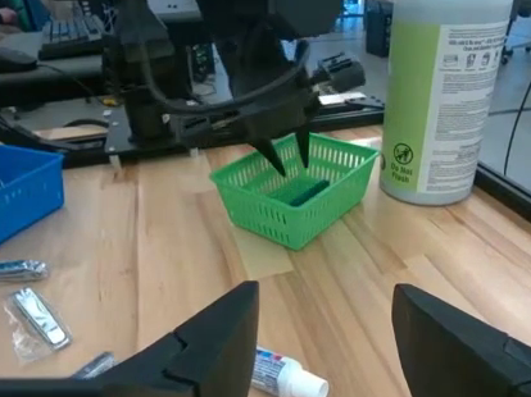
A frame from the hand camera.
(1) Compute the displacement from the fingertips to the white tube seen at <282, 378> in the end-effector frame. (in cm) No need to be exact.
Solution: 2 left, 12 down, 11 forward
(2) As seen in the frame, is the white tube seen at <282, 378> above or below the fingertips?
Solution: below
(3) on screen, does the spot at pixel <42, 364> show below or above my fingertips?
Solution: below
